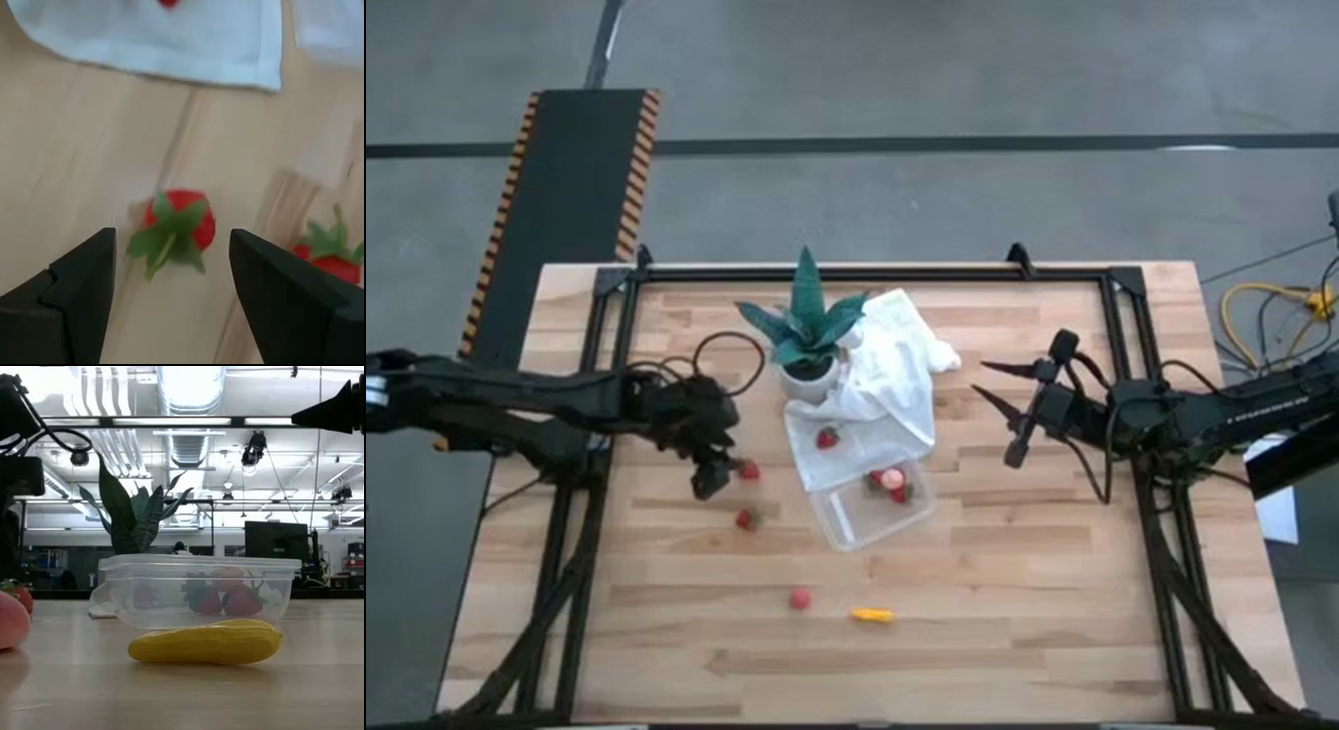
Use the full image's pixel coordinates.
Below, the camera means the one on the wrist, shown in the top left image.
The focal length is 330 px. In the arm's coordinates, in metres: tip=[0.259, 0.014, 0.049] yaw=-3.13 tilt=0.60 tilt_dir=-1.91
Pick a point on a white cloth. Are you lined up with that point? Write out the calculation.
White cloth: at (151, 41)
Going straight down, the gripper lands at: (142, 246)
Gap right in the image ~ 0.003 m
Gap up in the image ~ 0.107 m
Image right, in the arm's axes = (cos(yaw), sin(yaw)) = (cos(-3.13), sin(-3.13)) = (-1.000, -0.012)
Image up, in the arm's axes = (-sin(yaw), cos(yaw)) = (0.012, -1.000)
Move = gap right * image right + gap up * image up = 0.003 * (-1.000, -0.012) + 0.107 * (0.012, -1.000) = (-0.002, -0.107) m
Goal = tip + move = (0.259, 0.014) + (-0.002, -0.107) = (0.257, -0.093) m
Distance to move = sqrt((-0.002)**2 + (-0.107)**2) = 0.107 m
Lined up (within 0.02 m)? 0.107 >= 0.02, so no
